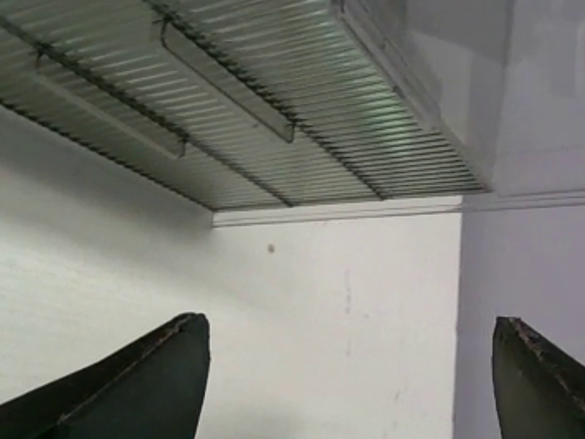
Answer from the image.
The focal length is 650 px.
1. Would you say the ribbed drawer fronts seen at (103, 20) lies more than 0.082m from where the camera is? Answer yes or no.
yes
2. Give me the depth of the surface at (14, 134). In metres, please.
about 0.270m
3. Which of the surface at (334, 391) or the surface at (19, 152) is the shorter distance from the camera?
the surface at (19, 152)
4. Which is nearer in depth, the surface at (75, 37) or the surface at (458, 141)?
the surface at (75, 37)
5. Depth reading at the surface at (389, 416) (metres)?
about 0.554m
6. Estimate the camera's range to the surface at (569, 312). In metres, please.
about 0.715m
